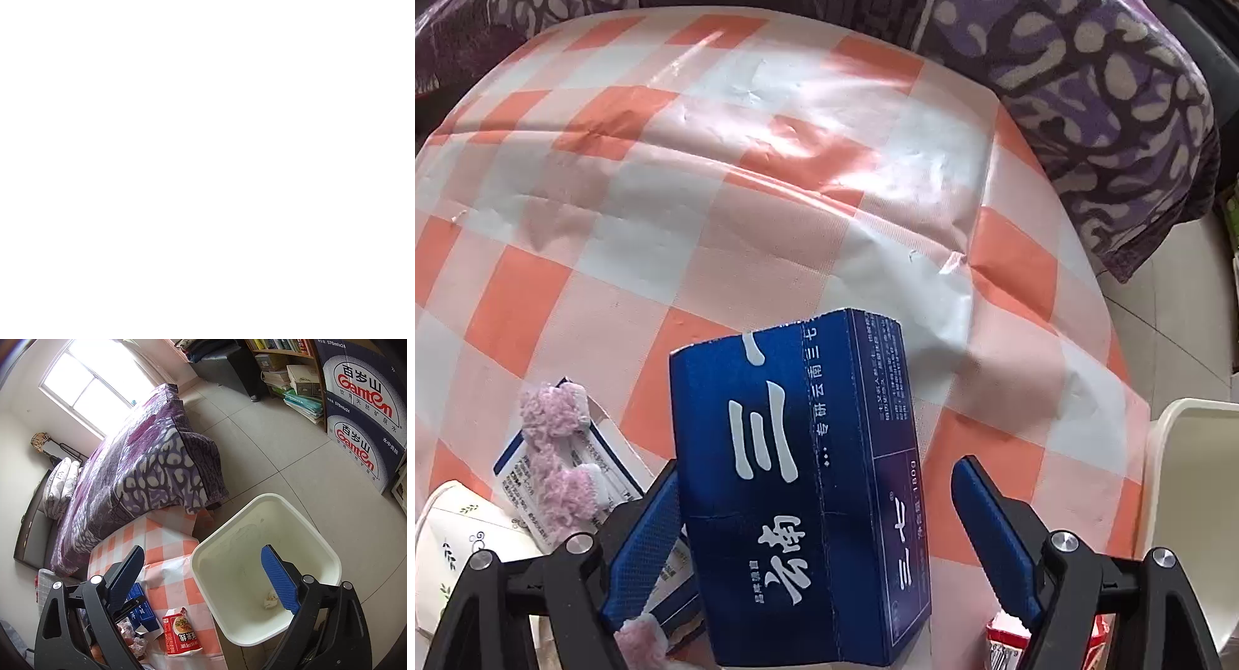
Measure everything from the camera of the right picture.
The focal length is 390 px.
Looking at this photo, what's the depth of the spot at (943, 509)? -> about 131 mm
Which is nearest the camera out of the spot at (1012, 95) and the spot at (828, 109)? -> the spot at (828, 109)
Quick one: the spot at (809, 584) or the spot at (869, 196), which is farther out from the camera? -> the spot at (869, 196)
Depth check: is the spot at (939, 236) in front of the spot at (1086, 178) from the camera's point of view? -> yes
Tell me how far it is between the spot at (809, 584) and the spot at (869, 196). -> about 147 mm
